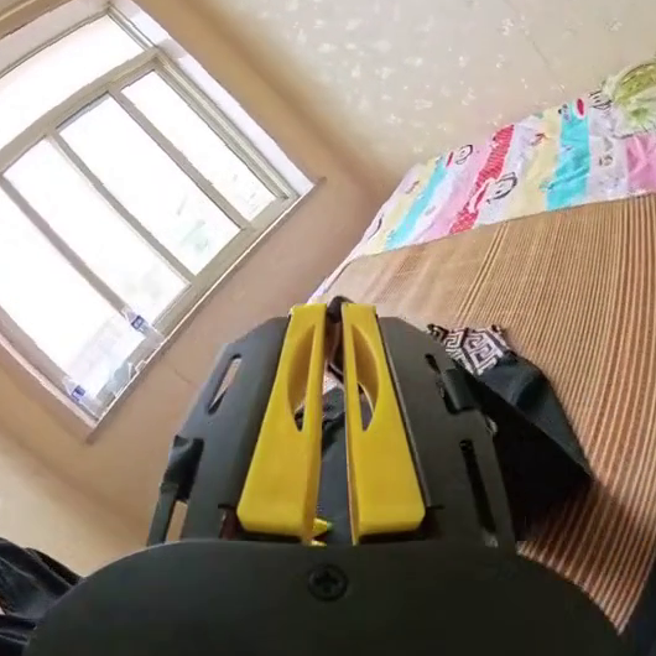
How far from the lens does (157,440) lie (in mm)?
1474

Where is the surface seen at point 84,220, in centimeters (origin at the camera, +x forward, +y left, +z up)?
(144.0, 122.8, 53.0)

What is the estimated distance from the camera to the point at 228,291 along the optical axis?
1.650m

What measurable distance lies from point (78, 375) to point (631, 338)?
77.53 inches

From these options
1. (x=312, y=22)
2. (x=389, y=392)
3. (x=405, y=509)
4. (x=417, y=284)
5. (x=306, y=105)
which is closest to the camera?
(x=405, y=509)

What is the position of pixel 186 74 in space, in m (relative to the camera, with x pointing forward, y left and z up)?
(1.628, 0.848, 1.500)

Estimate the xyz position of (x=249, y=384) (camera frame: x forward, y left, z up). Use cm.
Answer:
(8.6, 2.0, -1.4)

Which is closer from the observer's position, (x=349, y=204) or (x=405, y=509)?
(x=405, y=509)

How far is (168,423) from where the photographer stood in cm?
150.3

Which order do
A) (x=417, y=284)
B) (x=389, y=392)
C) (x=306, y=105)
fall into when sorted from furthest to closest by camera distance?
(x=306, y=105)
(x=417, y=284)
(x=389, y=392)

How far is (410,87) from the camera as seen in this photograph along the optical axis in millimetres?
1317

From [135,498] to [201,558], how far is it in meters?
1.809

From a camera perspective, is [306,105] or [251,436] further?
[306,105]

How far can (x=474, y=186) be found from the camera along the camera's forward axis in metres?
1.064

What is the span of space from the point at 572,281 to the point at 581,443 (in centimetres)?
31.0

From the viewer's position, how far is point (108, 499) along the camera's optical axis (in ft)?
4.406

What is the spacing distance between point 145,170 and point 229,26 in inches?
38.83

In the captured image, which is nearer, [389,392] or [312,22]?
[389,392]

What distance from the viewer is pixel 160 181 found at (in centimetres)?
163.8

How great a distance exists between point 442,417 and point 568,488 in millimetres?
392

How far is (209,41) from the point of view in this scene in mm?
1530

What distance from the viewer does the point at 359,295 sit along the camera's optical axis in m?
1.096

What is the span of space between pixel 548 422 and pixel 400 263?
0.745 meters
